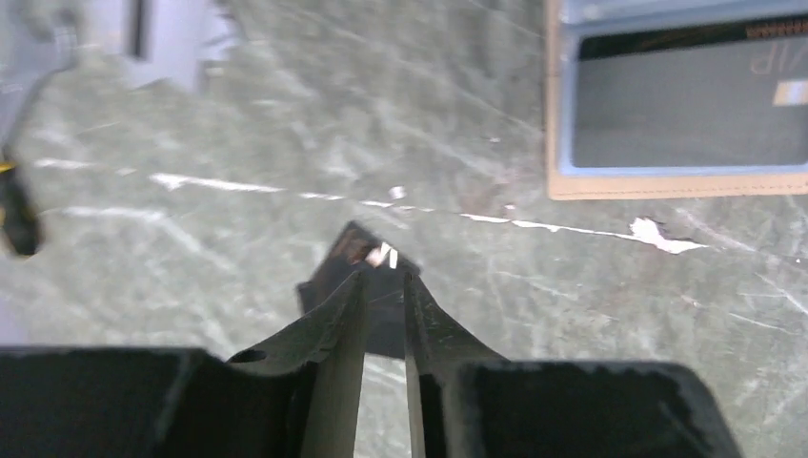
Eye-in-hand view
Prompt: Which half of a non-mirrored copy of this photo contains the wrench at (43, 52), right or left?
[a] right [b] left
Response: [b]

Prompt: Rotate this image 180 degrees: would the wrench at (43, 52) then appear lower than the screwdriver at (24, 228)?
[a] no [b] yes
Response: [b]

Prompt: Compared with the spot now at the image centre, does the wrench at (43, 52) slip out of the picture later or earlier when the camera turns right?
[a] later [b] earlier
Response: [b]

